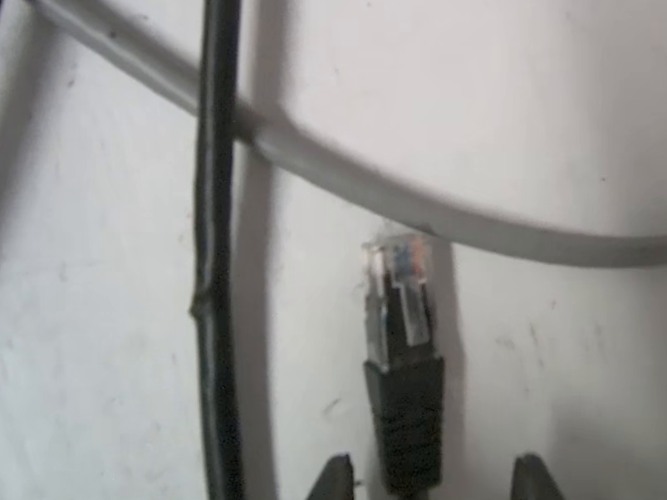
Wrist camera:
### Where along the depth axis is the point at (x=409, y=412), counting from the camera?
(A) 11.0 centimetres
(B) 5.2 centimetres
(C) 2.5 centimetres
(A) 11.0 centimetres

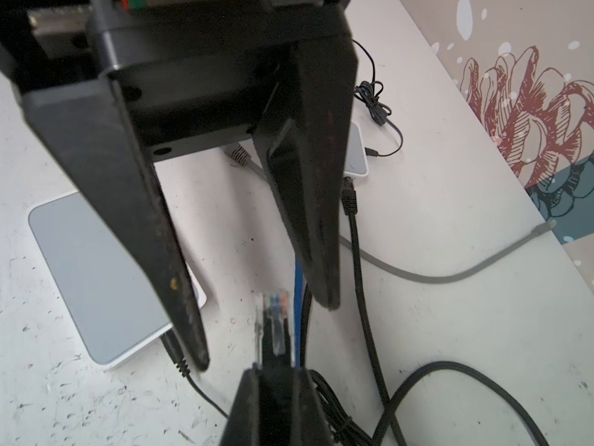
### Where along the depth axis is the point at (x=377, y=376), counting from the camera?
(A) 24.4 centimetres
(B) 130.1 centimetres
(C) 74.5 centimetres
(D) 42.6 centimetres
(A) 24.4 centimetres

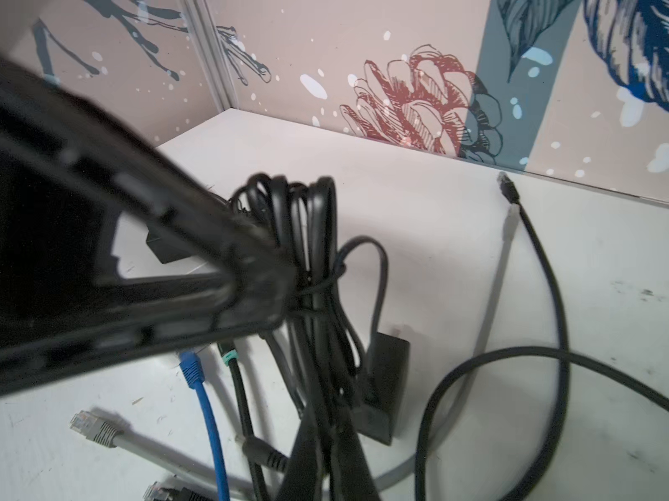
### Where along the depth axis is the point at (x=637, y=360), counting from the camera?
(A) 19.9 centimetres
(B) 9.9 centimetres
(A) 19.9 centimetres

